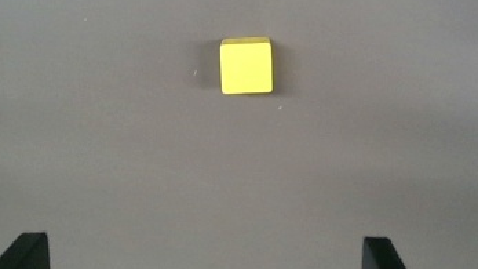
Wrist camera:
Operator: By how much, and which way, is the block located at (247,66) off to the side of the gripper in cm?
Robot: right 1.6 centimeters
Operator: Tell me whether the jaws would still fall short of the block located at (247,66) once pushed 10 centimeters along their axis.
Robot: yes
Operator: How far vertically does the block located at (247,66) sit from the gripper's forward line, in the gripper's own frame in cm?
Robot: up 0.7 centimeters
